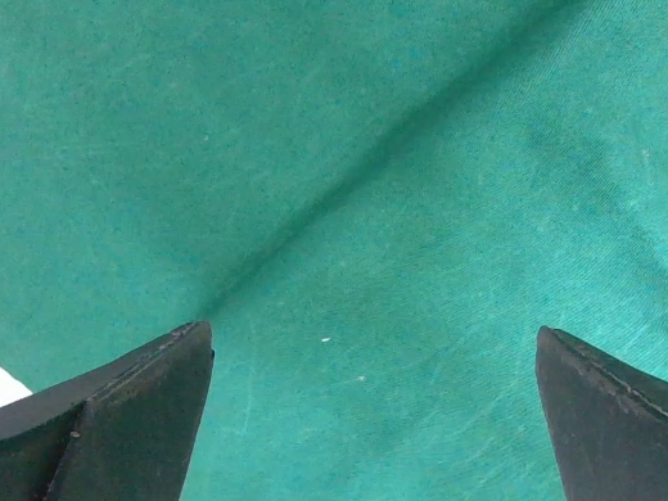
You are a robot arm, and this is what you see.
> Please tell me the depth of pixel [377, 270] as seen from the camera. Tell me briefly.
From the viewpoint of this photo, pixel [377, 270] is 8.2 inches away.
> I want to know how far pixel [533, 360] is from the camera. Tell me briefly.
From the lens, pixel [533, 360] is about 8.4 inches away.
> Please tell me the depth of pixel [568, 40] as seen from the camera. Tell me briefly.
Pixel [568, 40] appears at a camera distance of 6.1 inches.
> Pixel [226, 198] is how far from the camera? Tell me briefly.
The range from the camera to pixel [226, 198] is 8.3 inches.
